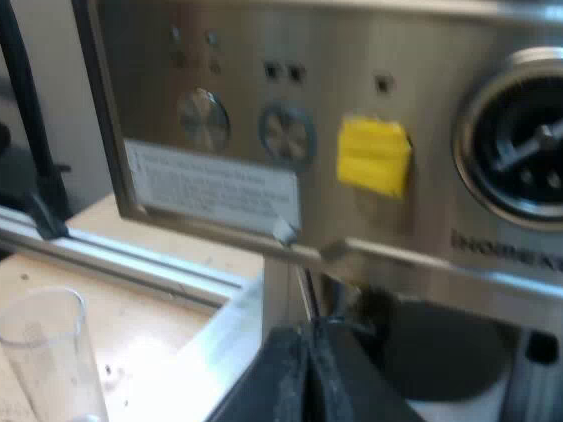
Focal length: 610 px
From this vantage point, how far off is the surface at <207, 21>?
18.8cm.
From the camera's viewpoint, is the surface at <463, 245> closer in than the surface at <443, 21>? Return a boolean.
False
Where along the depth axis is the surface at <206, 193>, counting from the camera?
22.0cm.
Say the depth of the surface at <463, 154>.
17.0cm.
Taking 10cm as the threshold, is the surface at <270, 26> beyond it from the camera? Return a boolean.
True
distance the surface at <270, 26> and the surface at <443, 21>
5.0cm.
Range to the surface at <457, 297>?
19.3cm.
